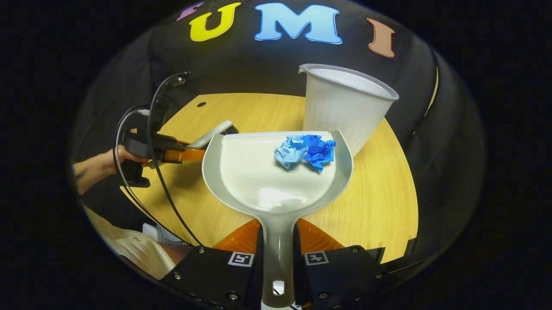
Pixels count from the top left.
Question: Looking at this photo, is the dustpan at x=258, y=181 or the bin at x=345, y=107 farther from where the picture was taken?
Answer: the bin

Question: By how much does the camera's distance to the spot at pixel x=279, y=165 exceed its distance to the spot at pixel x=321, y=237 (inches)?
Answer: approximately 3.3 inches

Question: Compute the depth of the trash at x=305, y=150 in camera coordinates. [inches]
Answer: approximately 6.8 inches

